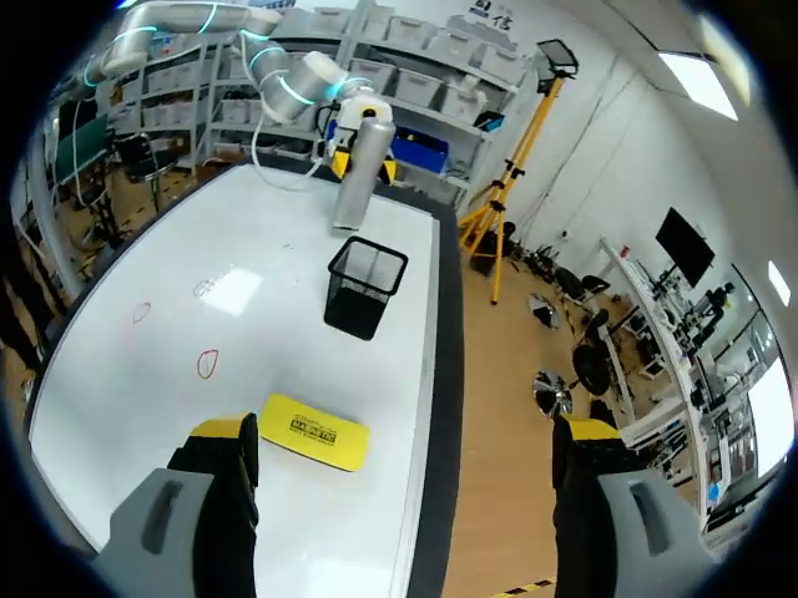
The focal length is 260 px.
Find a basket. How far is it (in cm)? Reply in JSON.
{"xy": [367, 270], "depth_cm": 34.3}
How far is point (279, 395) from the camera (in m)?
0.23
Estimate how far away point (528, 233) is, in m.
2.46
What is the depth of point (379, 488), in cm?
22.3
